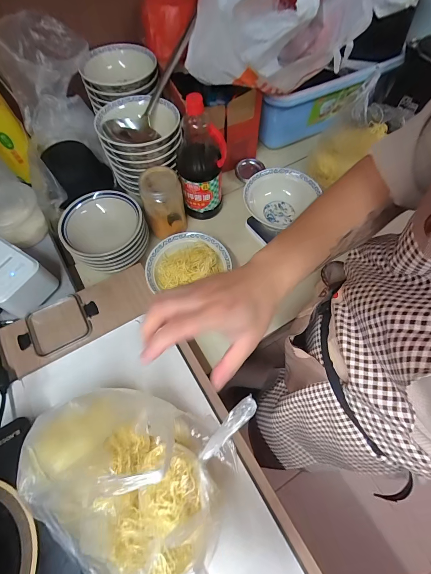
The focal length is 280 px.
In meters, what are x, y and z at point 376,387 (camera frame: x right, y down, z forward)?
(0.173, 0.108, 0.299)

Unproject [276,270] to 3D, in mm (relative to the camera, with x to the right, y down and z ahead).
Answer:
(65, -18, 297)

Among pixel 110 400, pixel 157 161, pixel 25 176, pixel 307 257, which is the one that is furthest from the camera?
pixel 25 176

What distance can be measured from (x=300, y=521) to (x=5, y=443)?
138.3 centimetres

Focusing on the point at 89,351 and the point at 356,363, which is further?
the point at 89,351

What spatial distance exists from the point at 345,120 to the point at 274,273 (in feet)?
1.88

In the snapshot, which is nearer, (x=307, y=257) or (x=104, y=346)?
(x=307, y=257)

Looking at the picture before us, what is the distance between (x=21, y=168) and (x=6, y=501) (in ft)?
2.62

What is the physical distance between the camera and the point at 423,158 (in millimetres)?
305

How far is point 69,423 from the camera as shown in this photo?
371 millimetres

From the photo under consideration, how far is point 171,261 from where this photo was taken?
0.62 m

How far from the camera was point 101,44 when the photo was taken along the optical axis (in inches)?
29.41

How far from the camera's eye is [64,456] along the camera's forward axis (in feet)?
1.15

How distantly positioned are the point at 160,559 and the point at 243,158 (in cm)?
88.6

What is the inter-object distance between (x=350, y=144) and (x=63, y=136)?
2.333 feet

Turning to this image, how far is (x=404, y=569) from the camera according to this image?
106.9cm

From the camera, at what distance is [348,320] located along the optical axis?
0.36 metres

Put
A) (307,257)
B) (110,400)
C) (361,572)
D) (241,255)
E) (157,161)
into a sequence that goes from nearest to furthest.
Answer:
(307,257)
(110,400)
(157,161)
(241,255)
(361,572)

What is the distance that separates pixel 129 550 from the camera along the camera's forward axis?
347 mm

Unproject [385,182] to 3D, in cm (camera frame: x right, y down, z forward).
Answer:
(19.9, -12.2, 32.8)

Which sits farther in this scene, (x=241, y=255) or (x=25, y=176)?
(x=25, y=176)

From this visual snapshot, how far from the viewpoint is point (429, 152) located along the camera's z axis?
299 millimetres

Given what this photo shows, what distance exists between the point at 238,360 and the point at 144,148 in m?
0.53
